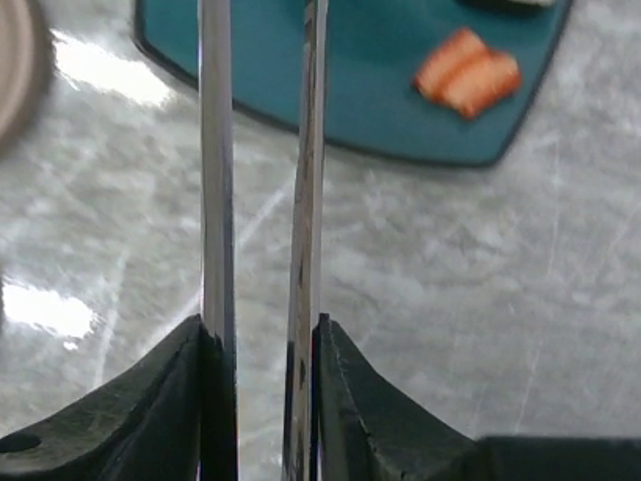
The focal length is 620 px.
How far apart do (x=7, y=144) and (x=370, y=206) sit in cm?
16.5

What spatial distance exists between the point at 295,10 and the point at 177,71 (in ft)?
0.192

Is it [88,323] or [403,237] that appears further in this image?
[403,237]

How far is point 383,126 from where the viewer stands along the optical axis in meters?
0.273

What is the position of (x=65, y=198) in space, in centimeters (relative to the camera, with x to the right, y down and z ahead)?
(-11.4, -1.9, 27.0)

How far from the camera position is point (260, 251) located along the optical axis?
11.26 inches

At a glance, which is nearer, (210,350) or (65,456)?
(65,456)

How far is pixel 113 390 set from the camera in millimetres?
95

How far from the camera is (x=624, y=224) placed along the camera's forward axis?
31.5 cm

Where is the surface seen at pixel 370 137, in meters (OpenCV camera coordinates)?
(0.022, -0.045, 0.272)

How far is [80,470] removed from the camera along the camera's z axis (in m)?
0.058

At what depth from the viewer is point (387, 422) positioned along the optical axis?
0.277ft

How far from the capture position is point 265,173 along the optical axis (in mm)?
284

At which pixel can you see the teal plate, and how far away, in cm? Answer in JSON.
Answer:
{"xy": [397, 41], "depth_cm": 27.8}

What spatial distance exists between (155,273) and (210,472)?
16.8 cm

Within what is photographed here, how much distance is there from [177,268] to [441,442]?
21.9 centimetres

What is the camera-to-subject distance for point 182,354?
0.114m

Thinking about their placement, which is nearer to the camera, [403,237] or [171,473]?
[171,473]
